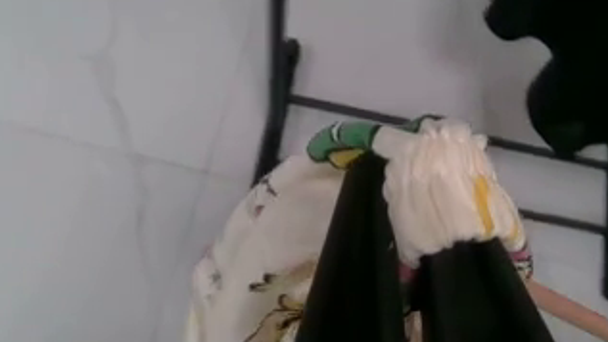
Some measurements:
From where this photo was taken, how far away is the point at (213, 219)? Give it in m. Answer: 1.177 meters
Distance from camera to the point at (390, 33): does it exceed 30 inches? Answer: yes
